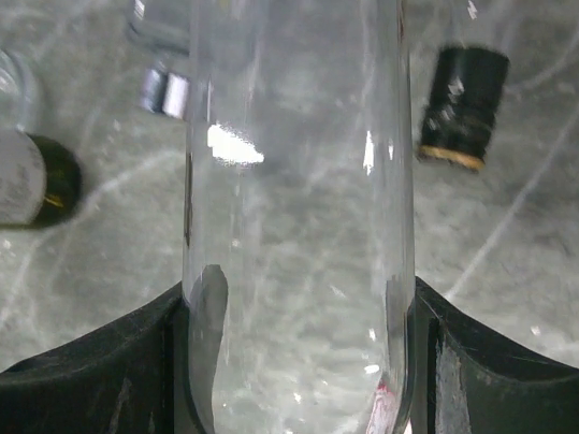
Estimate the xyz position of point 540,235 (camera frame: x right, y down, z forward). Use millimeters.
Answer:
(141, 10, 249)

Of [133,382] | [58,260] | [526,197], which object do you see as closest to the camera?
[133,382]

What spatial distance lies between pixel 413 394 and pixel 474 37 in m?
0.137

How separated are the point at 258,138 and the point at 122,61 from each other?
0.293m

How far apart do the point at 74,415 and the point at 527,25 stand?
28.5cm

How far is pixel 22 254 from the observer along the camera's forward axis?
399mm

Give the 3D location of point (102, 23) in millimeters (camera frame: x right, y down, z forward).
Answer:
(-142, -148, 371)

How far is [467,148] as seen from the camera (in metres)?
0.175

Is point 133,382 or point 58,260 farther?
point 58,260

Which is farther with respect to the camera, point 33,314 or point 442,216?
point 33,314

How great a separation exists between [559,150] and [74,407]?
10.34 inches

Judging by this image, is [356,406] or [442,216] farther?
[442,216]

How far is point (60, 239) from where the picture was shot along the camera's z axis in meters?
0.383

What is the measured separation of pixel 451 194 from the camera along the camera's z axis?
26.8 centimetres

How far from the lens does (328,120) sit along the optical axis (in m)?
0.111

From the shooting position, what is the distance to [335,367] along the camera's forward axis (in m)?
0.112

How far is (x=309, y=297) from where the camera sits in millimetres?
113

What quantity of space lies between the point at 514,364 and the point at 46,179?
1.127 ft

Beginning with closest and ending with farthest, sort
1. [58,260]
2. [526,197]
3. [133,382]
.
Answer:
1. [133,382]
2. [526,197]
3. [58,260]

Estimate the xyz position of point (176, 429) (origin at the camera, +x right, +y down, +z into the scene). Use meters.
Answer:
(-0.024, 0.046, 0.102)

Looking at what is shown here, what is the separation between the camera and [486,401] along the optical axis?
0.058 m

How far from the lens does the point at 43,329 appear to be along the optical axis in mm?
388

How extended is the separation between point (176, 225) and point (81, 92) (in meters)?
0.136
